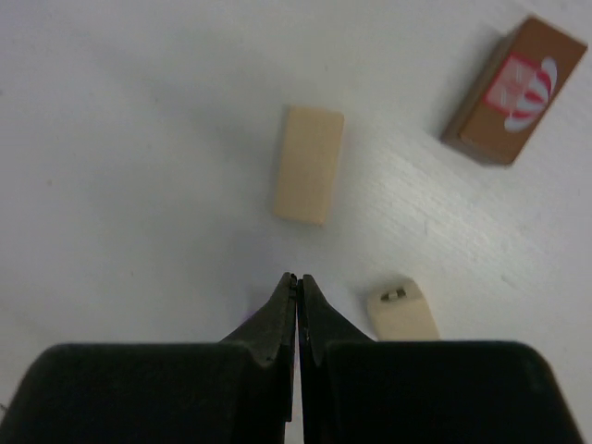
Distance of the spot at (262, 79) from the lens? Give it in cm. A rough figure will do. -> About 20 cm
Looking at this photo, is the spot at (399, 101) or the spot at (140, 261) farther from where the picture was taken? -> The spot at (140, 261)
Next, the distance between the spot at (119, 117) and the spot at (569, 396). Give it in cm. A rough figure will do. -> About 31 cm
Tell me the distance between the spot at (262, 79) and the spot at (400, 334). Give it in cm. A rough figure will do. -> About 15 cm
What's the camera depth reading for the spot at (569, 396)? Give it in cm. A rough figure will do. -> About 21 cm
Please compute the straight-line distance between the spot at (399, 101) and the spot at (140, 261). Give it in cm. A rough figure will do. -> About 18 cm
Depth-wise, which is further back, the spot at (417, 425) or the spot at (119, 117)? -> The spot at (119, 117)
